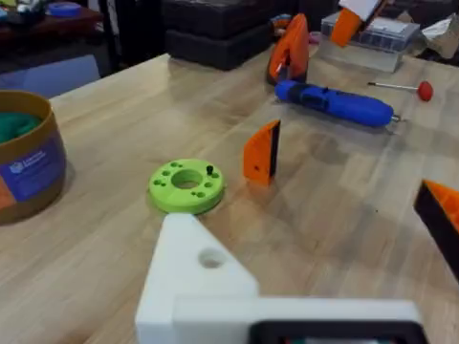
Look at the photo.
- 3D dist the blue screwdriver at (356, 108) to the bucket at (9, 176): 47.6 cm
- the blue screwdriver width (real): 4.1 cm
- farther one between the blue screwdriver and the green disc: the blue screwdriver
